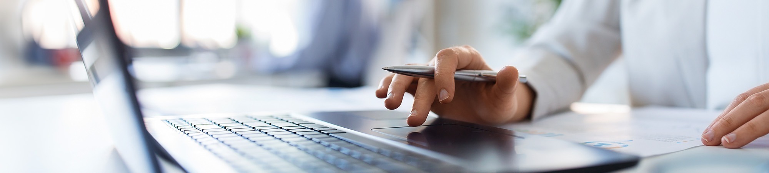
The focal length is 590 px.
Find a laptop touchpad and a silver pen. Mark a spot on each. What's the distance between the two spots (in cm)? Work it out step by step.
Laptop touchpad: pixel (456, 140), depth ≈ 38.5 cm
Silver pen: pixel (456, 74), depth ≈ 52.1 cm
Offset across the image ≈ 4.9 cm
Depth offset = 52.1 − 38.5 = 13.6 cm
Total distance = √(offset across the image² + depth offset²) = √(4.9² + 13.6²) = 14.5 cm
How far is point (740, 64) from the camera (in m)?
0.640
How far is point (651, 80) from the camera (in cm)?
77.7
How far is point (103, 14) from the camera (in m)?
0.402
